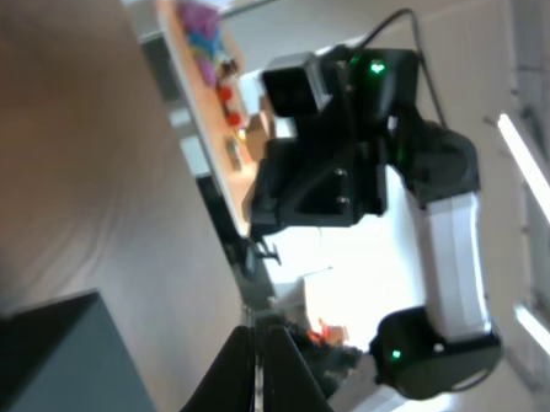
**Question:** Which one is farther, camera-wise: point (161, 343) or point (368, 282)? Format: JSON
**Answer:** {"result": "point (368, 282)"}

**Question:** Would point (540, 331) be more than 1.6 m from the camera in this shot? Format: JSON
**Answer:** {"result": true}

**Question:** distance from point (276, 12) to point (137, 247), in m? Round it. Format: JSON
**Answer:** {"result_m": 2.5}

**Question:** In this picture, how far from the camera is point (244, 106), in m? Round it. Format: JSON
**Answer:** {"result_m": 1.7}

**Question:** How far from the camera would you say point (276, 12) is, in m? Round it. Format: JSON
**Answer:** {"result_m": 2.7}

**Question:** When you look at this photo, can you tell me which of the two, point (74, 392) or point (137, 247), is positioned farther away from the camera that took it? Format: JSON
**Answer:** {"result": "point (137, 247)"}

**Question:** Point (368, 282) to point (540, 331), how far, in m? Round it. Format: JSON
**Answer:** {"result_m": 1.7}

